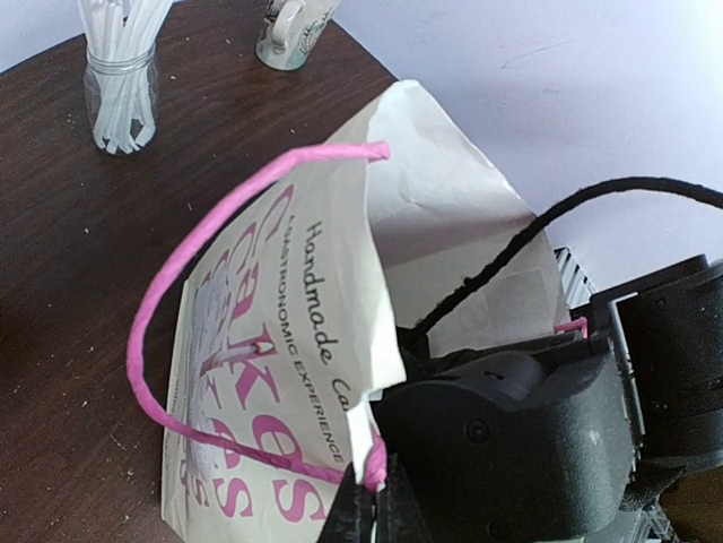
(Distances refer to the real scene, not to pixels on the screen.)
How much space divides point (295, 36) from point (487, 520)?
51.1 cm

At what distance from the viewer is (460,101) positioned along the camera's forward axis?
1.942 feet

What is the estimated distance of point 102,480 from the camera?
23.2 centimetres

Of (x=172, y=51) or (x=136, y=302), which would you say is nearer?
(x=136, y=302)

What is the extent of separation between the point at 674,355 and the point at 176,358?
1.104 ft

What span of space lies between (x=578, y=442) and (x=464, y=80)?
632mm

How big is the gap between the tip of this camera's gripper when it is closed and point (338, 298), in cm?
4.9

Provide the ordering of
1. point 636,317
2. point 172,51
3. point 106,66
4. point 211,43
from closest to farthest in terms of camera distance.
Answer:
point 636,317, point 106,66, point 172,51, point 211,43

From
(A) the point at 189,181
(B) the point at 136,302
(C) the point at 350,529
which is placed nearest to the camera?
(C) the point at 350,529

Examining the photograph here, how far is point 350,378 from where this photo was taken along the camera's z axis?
9.3cm

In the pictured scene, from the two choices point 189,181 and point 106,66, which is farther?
point 189,181

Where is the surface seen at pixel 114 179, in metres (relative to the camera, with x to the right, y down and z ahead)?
(-0.262, -0.105, 0.316)

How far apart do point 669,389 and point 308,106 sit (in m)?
0.489

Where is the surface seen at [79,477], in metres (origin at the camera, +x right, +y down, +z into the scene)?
(-0.244, 0.162, 0.223)

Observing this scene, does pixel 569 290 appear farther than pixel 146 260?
Yes

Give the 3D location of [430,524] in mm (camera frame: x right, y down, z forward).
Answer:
(15, 64, 86)

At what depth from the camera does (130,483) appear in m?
0.243

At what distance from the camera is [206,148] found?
0.376m

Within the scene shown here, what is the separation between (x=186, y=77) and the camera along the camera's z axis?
390 millimetres

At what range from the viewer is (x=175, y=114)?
36.8 cm

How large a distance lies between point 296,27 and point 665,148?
0.552 metres

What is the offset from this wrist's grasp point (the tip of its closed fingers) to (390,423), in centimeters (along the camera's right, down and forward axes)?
(0.4, -1.5, 0.3)

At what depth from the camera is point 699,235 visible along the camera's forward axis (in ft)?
1.540

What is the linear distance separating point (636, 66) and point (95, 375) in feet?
2.409

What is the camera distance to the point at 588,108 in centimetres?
47.2

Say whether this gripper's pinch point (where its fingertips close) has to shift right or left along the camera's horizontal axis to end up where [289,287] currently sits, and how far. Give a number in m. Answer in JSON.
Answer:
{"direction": "left", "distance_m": 0.026}

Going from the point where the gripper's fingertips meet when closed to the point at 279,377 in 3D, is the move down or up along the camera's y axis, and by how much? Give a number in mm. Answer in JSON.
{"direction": "up", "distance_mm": 22}
